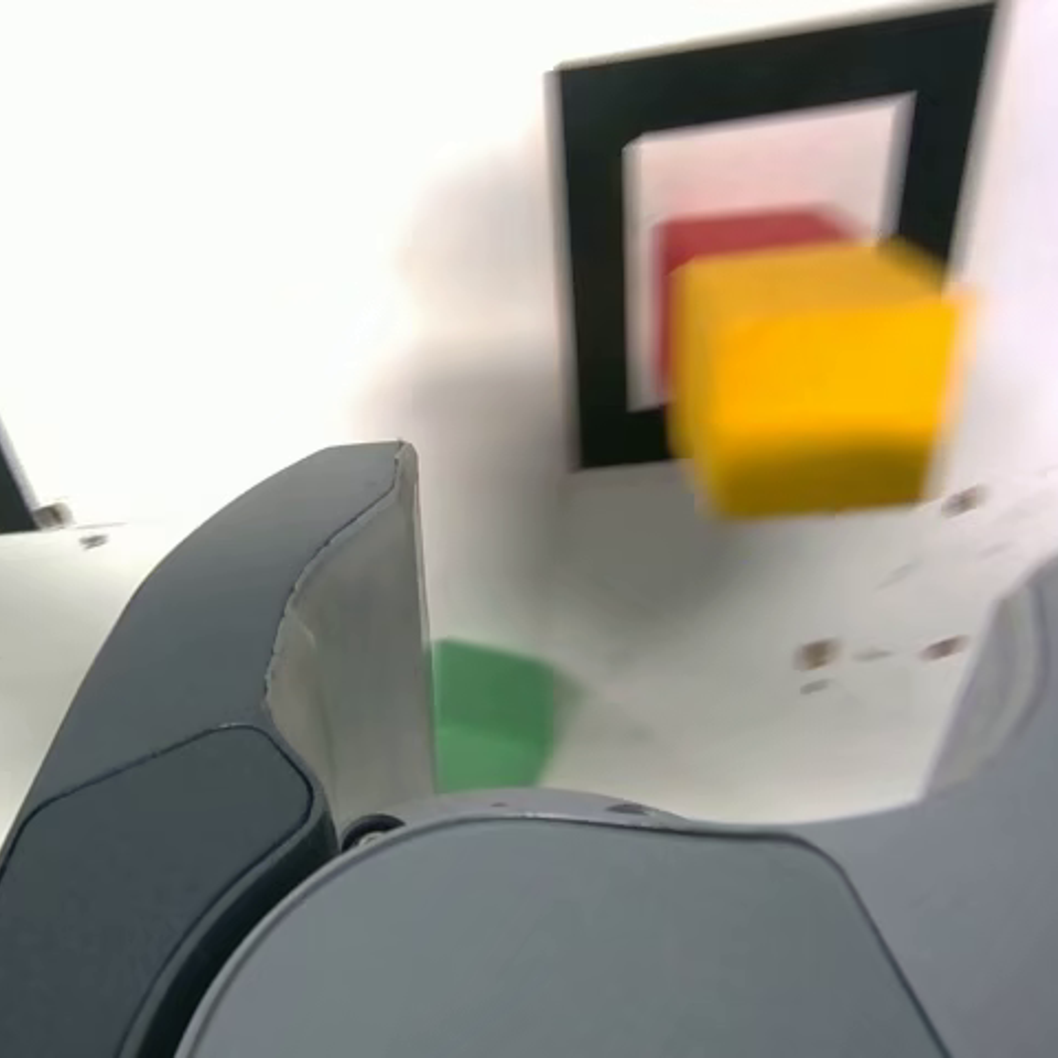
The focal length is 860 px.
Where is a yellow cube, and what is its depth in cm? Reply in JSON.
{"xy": [810, 375], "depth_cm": 15.0}
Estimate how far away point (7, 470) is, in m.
0.267
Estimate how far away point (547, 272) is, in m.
0.223
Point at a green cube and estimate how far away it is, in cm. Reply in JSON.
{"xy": [492, 715], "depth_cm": 29.6}
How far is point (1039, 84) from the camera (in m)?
0.192
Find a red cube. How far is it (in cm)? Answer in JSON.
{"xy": [746, 236], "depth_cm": 19.6}
